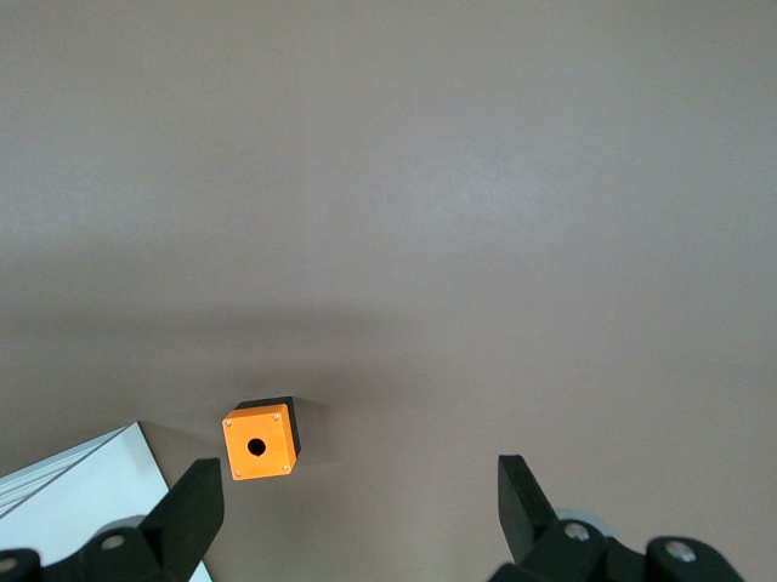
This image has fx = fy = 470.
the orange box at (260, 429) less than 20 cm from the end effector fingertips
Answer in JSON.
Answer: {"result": false}
